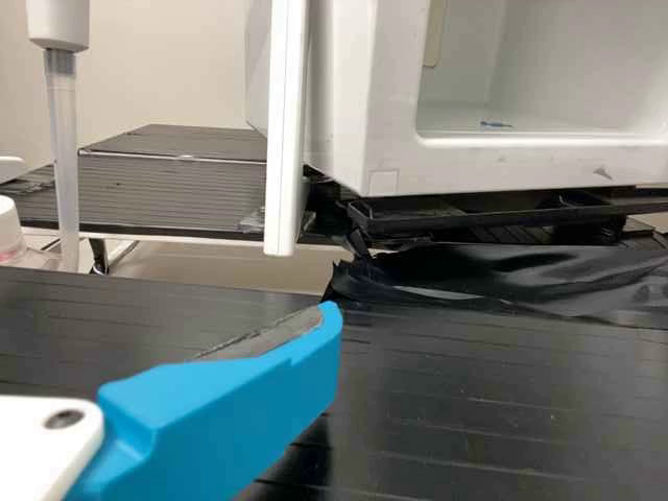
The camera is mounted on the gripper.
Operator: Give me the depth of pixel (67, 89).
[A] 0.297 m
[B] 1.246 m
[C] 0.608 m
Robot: [A] 0.297 m
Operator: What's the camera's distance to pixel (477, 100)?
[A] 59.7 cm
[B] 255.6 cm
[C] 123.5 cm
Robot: [A] 59.7 cm
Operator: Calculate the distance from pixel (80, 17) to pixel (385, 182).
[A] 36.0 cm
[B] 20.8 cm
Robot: [B] 20.8 cm
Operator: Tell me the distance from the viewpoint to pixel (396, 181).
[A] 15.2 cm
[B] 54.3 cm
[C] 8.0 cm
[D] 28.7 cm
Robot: [D] 28.7 cm
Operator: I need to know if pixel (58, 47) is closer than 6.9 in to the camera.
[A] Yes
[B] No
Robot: [B] No
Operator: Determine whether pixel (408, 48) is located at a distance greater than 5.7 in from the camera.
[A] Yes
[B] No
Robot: [A] Yes
